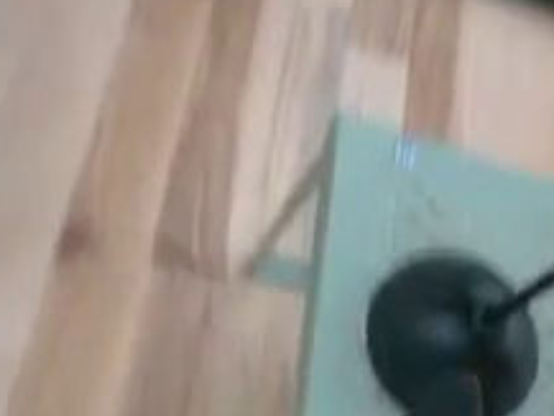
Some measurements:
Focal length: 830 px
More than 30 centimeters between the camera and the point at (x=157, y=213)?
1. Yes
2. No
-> 1
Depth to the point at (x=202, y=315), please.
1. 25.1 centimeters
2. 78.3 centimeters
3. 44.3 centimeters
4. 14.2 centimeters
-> 3
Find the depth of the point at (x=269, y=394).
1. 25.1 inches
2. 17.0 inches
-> 2
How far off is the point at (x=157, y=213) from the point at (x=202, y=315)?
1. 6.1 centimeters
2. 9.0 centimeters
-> 1
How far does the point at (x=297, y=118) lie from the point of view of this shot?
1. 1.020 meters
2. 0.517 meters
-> 2
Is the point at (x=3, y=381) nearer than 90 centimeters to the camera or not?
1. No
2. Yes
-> 2
